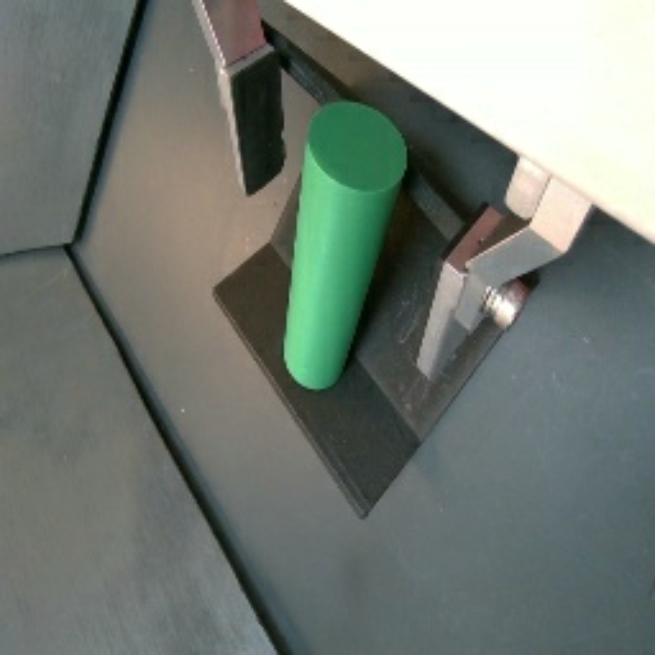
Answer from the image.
How distant is pixel <269, 231> from the green peg at <336, 257> in inches? Number only. Answer: 4.5
From where this photo was taken, how far away is the green peg at <336, 257> in inches? Number only. Answer: 5.4
Taking 7.6 inches as the threshold, is pixel <172, 469> beyond it from the camera? Answer: Yes.
Which one is farther, camera-wise: pixel <257, 37> or pixel <269, 231>? Answer: pixel <269, 231>
Range to pixel <139, 298> in inches? Number only. Answer: 12.3
If I'm looking through this camera, how far away is pixel <267, 464> in inches? Number only. Answer: 10.2
Pixel <78, 106> is it farther from camera than pixel <49, 257>? Answer: No.
